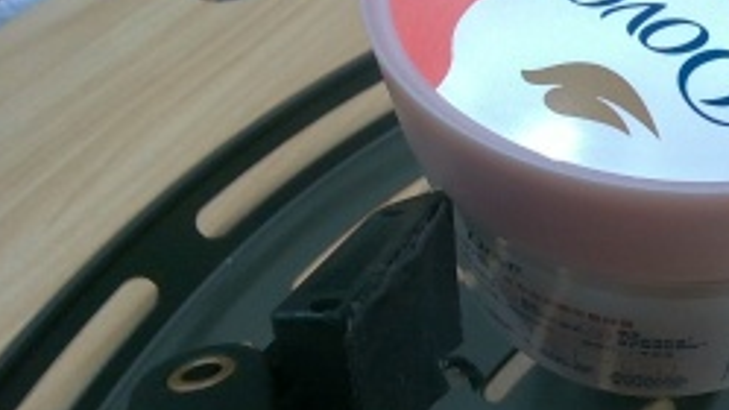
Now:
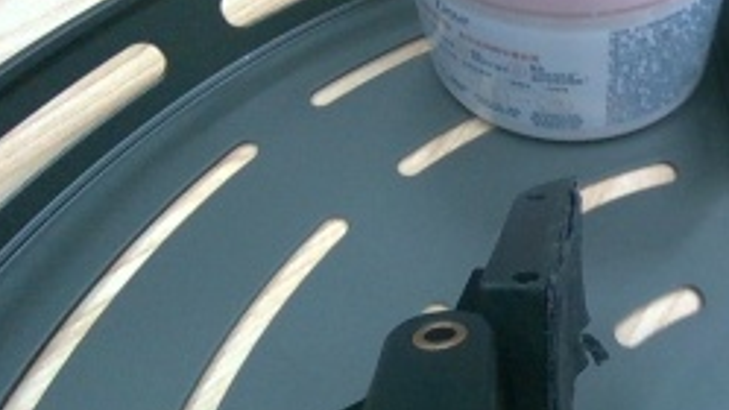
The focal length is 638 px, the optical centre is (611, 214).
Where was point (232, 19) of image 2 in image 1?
[210, 231]
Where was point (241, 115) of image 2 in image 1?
[234, 316]
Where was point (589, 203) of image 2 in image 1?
hidden
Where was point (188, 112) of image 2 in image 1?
[186, 323]
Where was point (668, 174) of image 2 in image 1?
hidden
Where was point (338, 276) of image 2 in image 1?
out of view
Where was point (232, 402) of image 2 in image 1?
out of view
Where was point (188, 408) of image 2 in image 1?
out of view
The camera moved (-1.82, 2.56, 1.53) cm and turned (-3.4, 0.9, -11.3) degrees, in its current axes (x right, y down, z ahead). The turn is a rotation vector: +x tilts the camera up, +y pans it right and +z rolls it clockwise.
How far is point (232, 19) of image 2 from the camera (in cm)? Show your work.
Same point in image 1: (210, 231)
Lens distortion: small
Corrected for the turn = (210, 231) rotated by (3.4, -0.9, 11.3) degrees = (203, 112)
Parallax in y = 112 - 19 = 93 px
Pixels from centre = 112 - 214 = -102 px
Depth = (focal length × move down - pixels from centre × move ahead) / parallax = (638 × 2.56 - (-102) × 1.53) / 93 = (1633.28 - (-156.06)) / 93 = 1789.34 / 93 = 19.2 cm
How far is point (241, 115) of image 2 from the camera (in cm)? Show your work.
Same point in image 1: (234, 316)
Lens distortion: small
Corrected for the turn = (234, 316) rotated by (3.4, -0.9, 11.3) degrees = (213, 202)
Parallax in y = 202 - 115 = 87 px
Pixels from centre = 202 - 214 = -12 px
Depth = (focal length × move down - pixels from centre × move ahead) / parallax = (638 × 2.56 - (-12) × 1.53) / 87 = (1633.28 - (-18.36)) / 87 = 1651.64 / 87 = 19.0 cm
